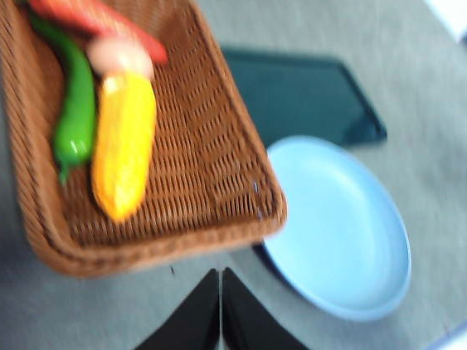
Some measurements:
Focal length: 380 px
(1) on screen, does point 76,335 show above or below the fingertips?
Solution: Below.
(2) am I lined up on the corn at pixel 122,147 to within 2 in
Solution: No.
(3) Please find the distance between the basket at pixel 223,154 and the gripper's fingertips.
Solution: approx 9.5 in
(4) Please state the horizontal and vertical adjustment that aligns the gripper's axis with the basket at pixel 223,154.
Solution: Right 0.1 in, down 1.0 in.
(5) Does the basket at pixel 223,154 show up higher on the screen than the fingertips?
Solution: Yes.
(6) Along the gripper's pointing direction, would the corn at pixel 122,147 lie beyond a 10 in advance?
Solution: No.
